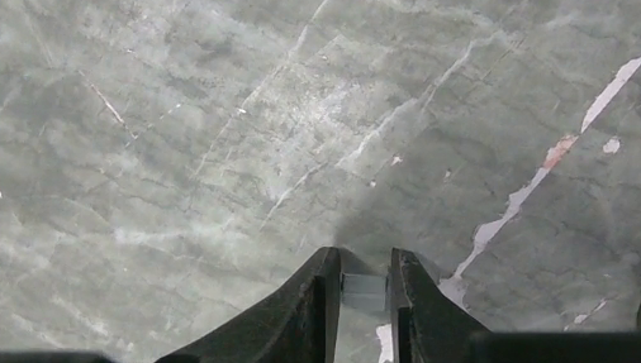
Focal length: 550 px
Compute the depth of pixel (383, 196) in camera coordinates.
14.5 centimetres

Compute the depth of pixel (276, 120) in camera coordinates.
14.4 centimetres

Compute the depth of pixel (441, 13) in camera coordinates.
12.3 centimetres

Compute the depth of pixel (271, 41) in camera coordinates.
13.6 centimetres

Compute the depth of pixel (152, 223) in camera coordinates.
16.7 centimetres

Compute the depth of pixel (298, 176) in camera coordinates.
14.9 centimetres

